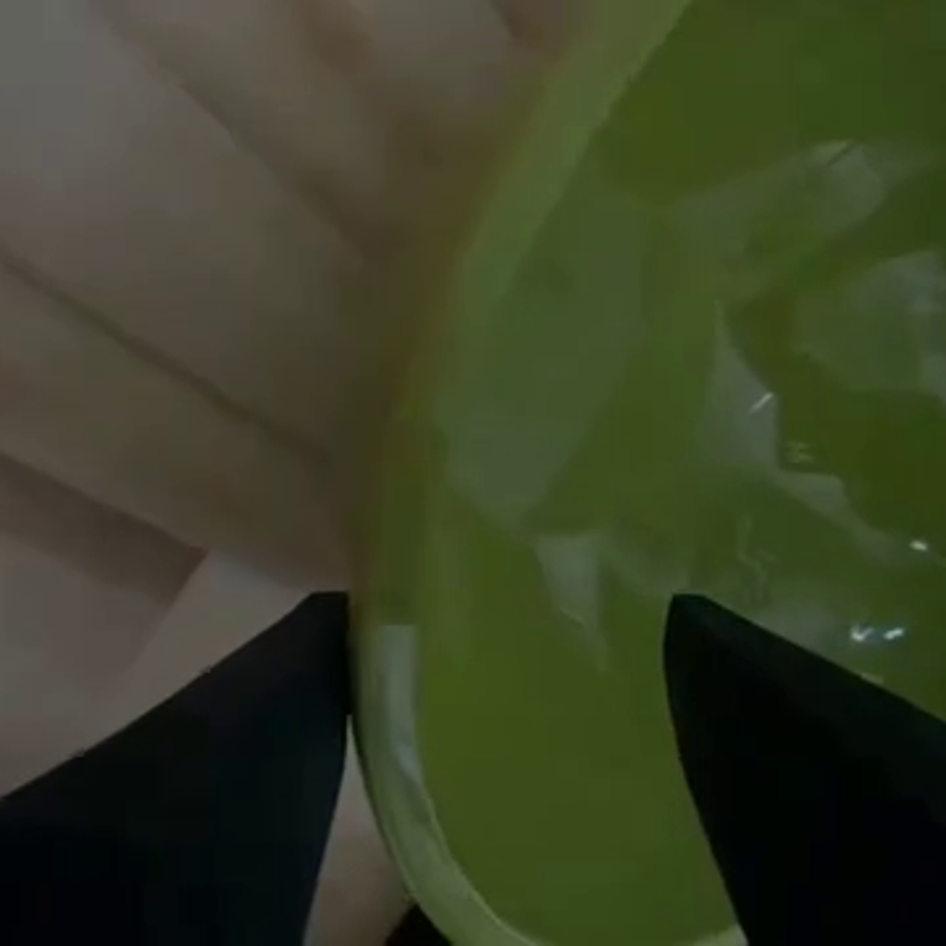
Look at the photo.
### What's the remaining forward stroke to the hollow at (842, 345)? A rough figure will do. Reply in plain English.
Around 3 inches to go.

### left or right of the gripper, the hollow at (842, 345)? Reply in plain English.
Looks like right.

